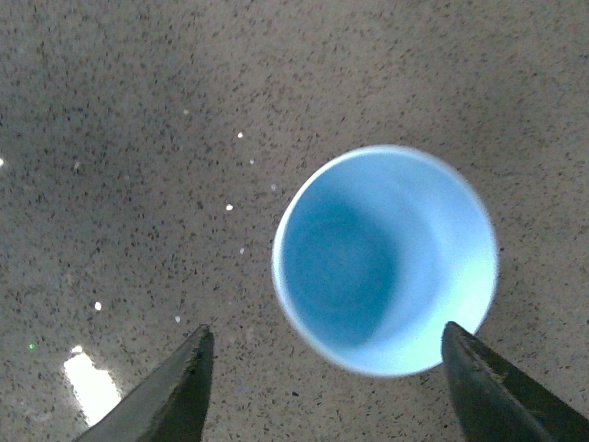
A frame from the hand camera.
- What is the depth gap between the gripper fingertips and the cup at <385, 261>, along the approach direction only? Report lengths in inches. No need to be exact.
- Around 5 in
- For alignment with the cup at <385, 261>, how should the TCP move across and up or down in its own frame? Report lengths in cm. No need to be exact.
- Right 4 cm / down 5 cm
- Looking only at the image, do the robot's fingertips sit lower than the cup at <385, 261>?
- Yes
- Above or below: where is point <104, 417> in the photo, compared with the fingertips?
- Below
